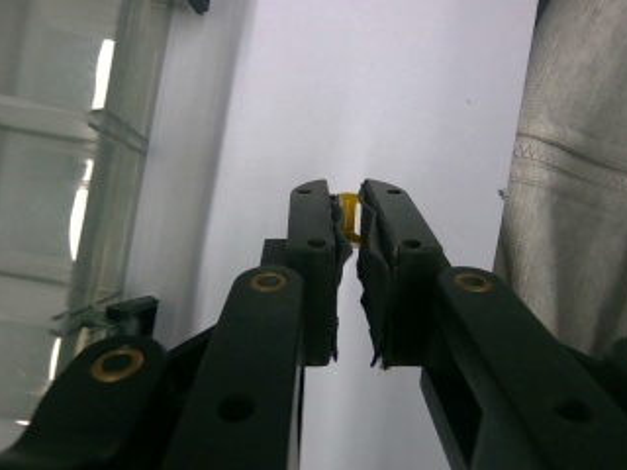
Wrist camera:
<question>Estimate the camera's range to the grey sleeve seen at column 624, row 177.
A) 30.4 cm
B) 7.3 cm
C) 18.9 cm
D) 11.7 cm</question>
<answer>C</answer>
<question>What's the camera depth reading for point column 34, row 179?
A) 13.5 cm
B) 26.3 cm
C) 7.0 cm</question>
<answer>A</answer>
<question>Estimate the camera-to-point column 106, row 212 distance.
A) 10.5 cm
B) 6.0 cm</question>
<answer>A</answer>
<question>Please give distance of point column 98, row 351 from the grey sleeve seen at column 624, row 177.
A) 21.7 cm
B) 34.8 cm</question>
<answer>A</answer>
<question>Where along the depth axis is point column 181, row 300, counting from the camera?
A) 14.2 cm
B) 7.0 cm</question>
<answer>A</answer>
